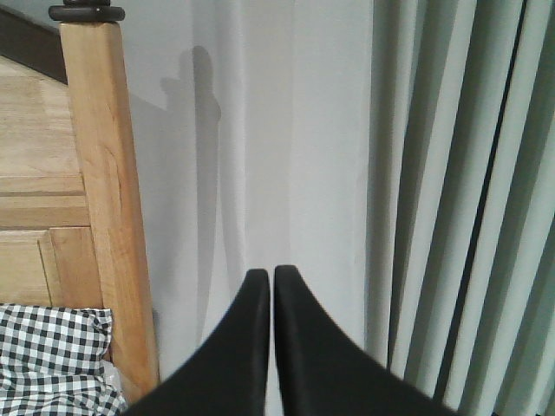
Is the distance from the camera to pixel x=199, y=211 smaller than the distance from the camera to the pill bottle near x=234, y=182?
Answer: not visible
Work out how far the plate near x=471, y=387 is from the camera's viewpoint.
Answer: can't see any plate
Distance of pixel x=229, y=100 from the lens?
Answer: 68.5 centimetres
